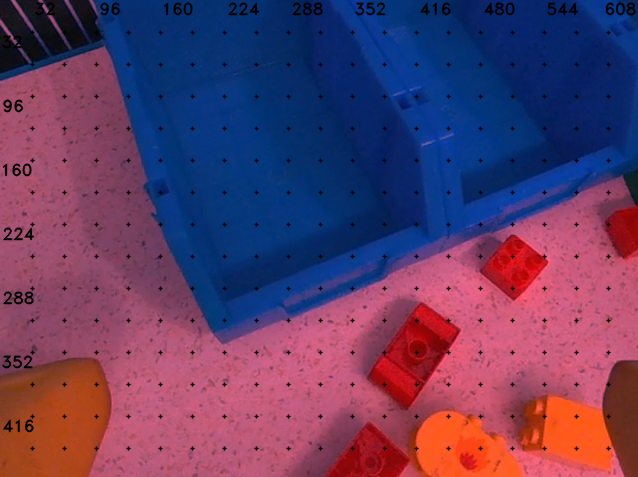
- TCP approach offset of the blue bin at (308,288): 7 inches
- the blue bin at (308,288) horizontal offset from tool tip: Left: 1 inch
